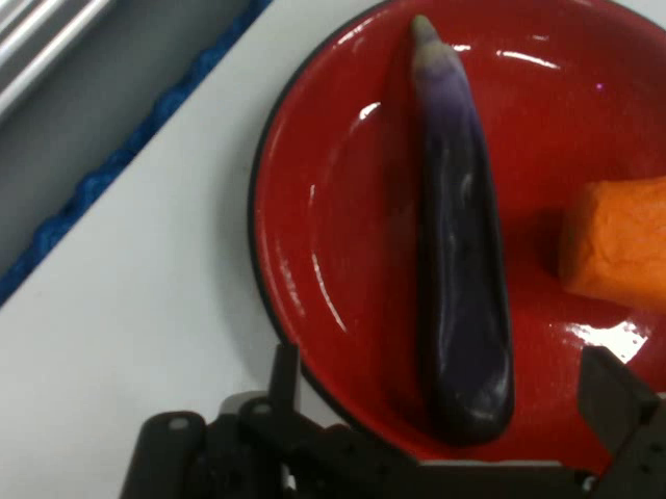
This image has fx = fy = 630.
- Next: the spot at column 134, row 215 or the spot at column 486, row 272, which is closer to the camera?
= spot at column 486, row 272
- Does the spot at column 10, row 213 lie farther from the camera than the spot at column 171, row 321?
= yes
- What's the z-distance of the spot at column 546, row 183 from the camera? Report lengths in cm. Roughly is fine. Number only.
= 32
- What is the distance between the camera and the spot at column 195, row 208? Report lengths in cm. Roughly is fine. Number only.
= 32
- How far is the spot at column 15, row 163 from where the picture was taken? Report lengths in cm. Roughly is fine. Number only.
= 46
